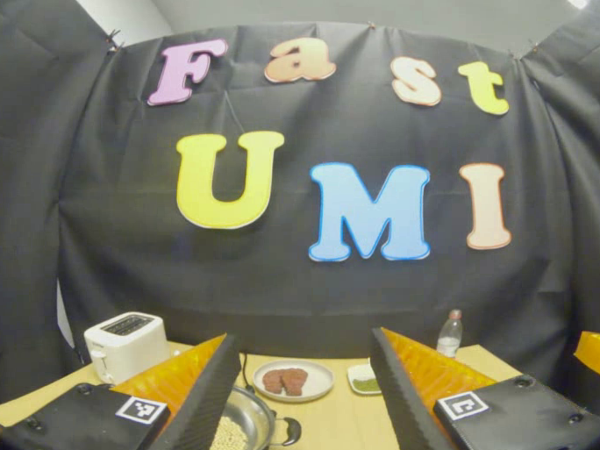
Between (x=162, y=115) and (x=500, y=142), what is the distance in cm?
127.2

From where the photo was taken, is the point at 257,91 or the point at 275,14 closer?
the point at 257,91

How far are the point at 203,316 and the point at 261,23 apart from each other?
1389mm

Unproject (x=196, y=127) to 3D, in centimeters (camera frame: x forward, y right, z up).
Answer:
(85.9, -35.2, 37.4)

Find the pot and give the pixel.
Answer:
[254,428]

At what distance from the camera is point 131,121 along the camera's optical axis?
34.05 inches

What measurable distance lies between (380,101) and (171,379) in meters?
1.00

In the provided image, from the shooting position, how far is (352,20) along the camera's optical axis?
6.238ft

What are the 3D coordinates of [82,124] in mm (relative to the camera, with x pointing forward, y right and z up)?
(853, -923, 473)

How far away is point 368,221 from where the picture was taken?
827mm

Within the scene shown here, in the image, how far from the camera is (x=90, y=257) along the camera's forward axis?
31.98 inches

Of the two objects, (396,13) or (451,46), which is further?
(396,13)

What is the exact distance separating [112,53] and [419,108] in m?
1.49

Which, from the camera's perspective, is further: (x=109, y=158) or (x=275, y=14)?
(x=275, y=14)

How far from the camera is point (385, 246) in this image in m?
0.82

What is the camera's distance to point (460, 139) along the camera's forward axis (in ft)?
2.74

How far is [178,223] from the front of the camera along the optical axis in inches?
32.60

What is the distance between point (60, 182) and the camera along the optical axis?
79.0cm
